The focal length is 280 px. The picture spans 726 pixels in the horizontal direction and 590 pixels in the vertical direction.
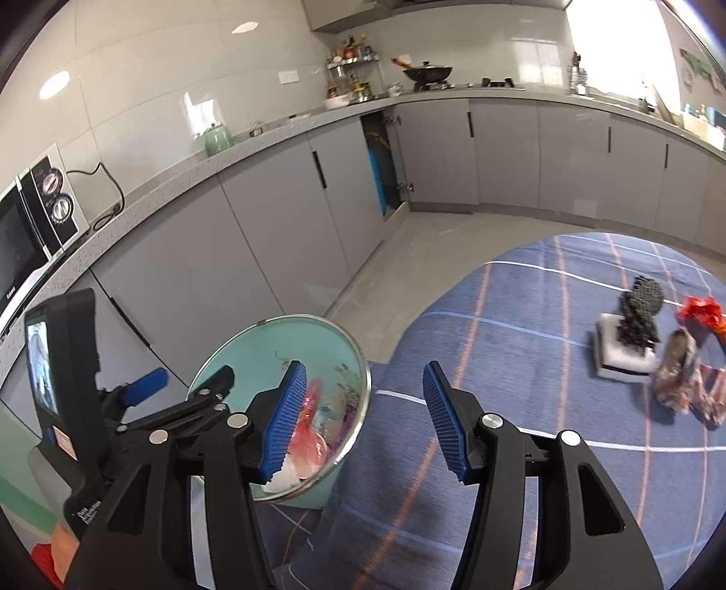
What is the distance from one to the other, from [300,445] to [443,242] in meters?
1.335

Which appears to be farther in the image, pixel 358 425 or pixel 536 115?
pixel 536 115

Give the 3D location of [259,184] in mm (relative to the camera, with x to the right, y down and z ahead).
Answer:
(-300, -330, 725)

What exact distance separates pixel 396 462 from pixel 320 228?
941 mm

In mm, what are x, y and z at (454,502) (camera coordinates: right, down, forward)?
(57, 126, 133)

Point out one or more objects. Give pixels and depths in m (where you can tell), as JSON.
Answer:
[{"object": "wok", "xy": [429, 73], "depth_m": 1.238}, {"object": "microwave", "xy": [32, 227]}, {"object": "speckled L-shaped counter", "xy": [282, 125]}]

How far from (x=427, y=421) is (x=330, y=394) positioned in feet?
0.777

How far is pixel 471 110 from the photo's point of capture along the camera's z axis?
3.873 feet

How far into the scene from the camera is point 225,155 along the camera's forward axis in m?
0.582

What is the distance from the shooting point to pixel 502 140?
47.95 inches

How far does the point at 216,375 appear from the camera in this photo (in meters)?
0.179

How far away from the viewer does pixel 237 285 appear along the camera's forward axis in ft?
2.392

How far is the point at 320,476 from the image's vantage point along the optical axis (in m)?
0.179

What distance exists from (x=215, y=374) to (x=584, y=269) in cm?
38.1

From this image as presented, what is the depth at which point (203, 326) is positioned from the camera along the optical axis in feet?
2.120

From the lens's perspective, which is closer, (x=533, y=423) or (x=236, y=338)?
(x=533, y=423)

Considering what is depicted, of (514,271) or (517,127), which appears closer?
(514,271)

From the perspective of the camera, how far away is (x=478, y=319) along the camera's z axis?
240mm
